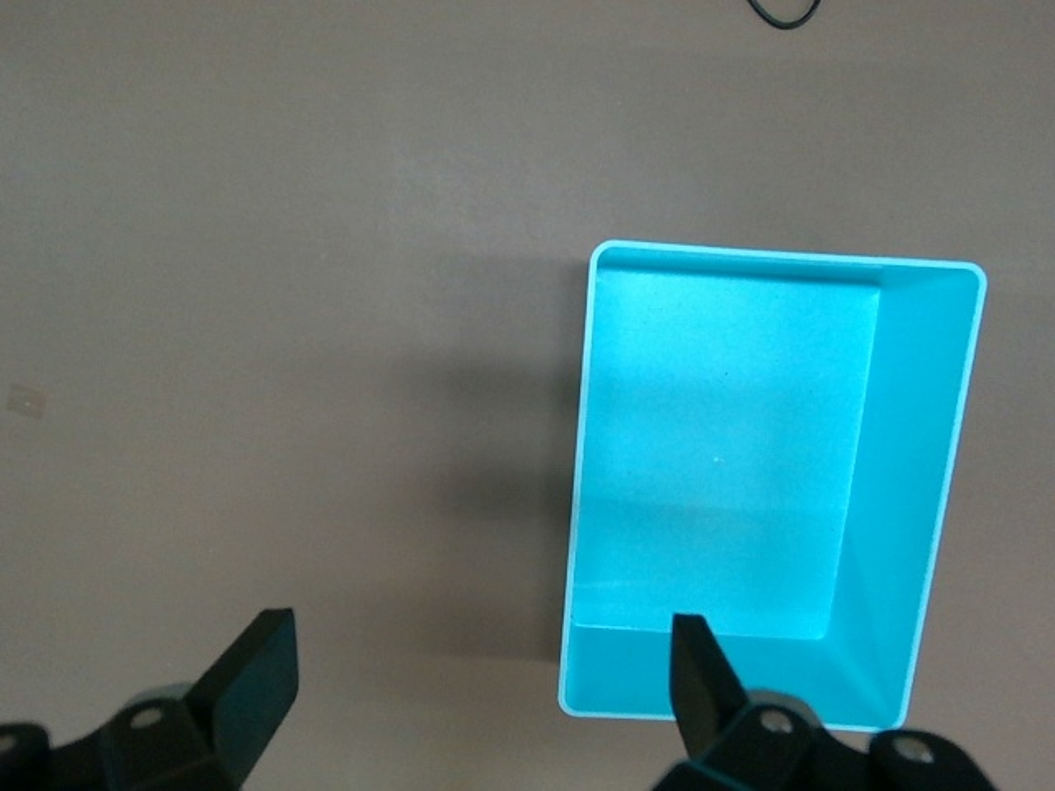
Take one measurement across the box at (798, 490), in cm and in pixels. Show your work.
Actual size ~ 25.5 cm
Edge pixels: (575, 474), (946, 502)
Size in pixels = sqrt((946 - 575)**2 + (502 - 474)**2) = 372 px
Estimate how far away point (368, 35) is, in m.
0.451
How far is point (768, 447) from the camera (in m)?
0.504
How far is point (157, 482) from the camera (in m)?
0.514
